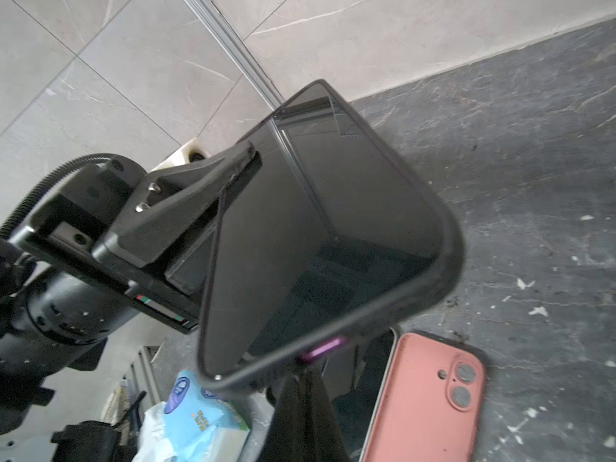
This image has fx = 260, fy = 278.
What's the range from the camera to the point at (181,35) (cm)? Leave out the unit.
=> 61.3
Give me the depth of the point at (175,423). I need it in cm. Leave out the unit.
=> 32.4
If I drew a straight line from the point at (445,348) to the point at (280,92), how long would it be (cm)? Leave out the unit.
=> 73.2
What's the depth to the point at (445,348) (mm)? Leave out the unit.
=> 240
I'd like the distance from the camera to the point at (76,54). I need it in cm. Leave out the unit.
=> 50.1
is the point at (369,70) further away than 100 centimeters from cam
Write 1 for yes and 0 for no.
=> 0
